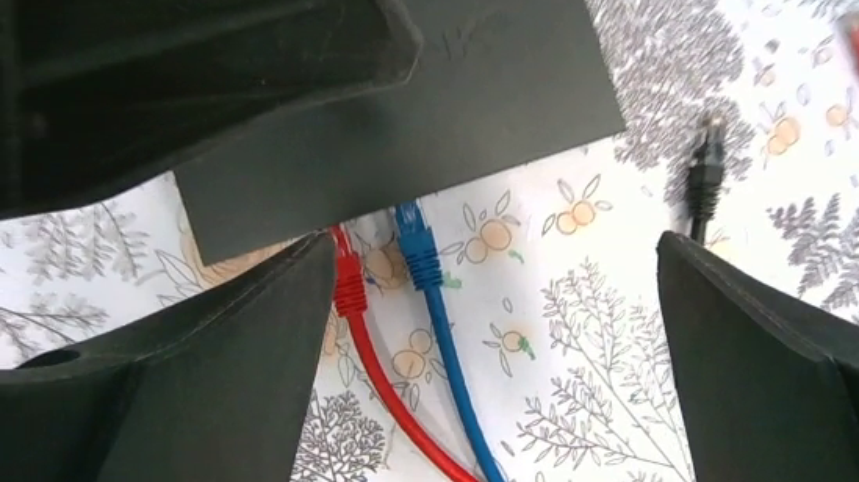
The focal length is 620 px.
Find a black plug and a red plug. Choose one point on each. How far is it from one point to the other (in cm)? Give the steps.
Black plug: pixel (711, 155), depth ≈ 24.5 cm
Red plug: pixel (349, 287), depth ≈ 22.4 cm
Difference in the image plane ≈ 14.7 cm
Depth difference = 24.5 - 22.4 = 2.1 cm
Straight-line distance = √(difference in the image plane² + depth difference²) = √(14.7² + 2.1²) = 14.8 cm
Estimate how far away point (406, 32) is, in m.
0.12
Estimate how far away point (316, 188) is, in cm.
21.6
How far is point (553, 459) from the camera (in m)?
0.25
